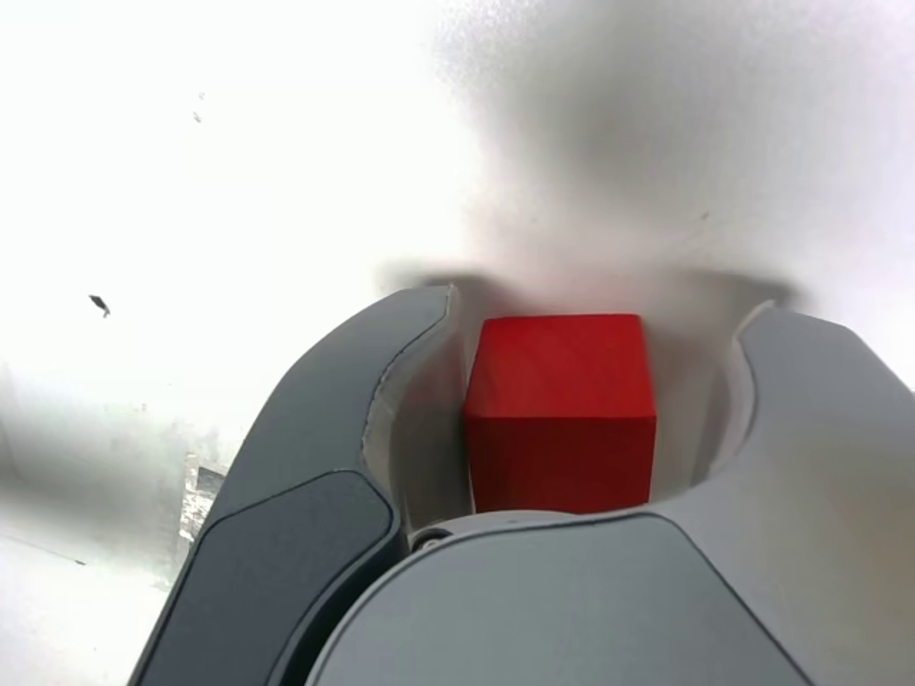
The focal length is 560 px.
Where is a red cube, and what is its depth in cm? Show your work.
Location: (561, 408)
Endpoints: (465, 413), (655, 413)
Span in the image = 655 - 465 = 190 px
True span ≈ 3.7 cm
Distance = focal length * true span / span in the image = 560 * 3.7 / 190 = 10.9 cm
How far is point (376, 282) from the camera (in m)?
0.148
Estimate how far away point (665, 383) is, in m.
0.150
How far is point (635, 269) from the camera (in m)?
0.133
